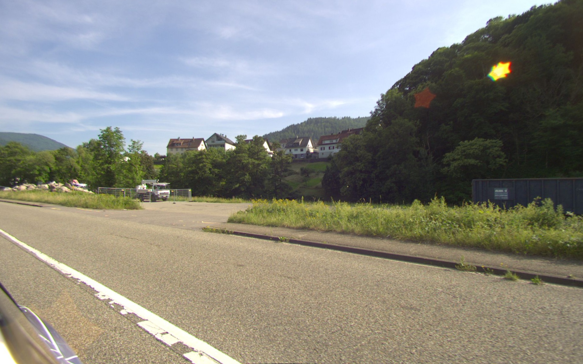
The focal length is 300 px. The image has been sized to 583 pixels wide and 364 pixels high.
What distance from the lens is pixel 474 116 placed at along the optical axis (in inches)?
2614

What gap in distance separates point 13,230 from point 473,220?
15.0 meters

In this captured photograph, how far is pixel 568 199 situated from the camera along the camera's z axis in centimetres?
1840

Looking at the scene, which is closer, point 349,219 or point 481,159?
point 349,219

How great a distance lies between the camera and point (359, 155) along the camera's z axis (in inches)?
3079

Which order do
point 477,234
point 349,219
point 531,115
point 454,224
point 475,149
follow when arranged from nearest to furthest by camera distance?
point 477,234, point 454,224, point 349,219, point 475,149, point 531,115

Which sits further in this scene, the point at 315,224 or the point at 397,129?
the point at 397,129

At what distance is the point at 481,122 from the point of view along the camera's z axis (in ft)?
213

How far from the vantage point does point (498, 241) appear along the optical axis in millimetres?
5997

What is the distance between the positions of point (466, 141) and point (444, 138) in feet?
18.1

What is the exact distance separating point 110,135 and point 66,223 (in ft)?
197

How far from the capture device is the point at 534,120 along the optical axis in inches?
2595

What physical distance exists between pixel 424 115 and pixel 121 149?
7191 cm

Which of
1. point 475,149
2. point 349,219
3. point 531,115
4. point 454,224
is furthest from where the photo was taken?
point 531,115

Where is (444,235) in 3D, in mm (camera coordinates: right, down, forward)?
(3474, 1174, 6706)

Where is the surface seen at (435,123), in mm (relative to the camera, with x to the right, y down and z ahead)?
(35844, -13354, 72998)

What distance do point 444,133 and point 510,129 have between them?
13451mm

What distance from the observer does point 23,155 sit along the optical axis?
77528 millimetres

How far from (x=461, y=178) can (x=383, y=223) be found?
64.8m

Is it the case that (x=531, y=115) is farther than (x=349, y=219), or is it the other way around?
(x=531, y=115)

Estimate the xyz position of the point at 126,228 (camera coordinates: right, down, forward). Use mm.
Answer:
(-5817, 1688, 10976)

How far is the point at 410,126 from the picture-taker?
68634 millimetres

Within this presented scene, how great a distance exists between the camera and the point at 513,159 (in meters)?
66.7
